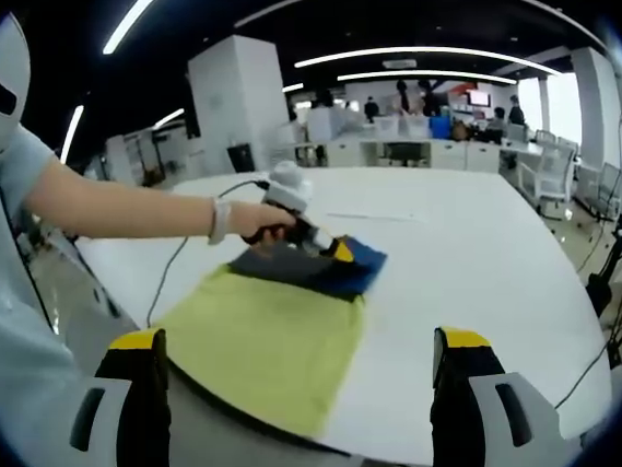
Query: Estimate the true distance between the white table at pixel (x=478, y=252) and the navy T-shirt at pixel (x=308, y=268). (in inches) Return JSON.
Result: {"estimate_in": 15.3}
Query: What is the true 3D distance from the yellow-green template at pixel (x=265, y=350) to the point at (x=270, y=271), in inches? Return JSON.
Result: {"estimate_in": 7.9}
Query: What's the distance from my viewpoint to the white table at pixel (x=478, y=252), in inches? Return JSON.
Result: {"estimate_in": 16.7}
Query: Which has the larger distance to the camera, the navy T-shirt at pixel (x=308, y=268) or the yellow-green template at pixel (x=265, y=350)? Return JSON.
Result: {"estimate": "navy T-shirt"}
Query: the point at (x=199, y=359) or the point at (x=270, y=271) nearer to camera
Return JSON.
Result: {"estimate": "point at (x=199, y=359)"}
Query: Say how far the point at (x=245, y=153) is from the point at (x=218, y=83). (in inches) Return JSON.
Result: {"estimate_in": 47.5}
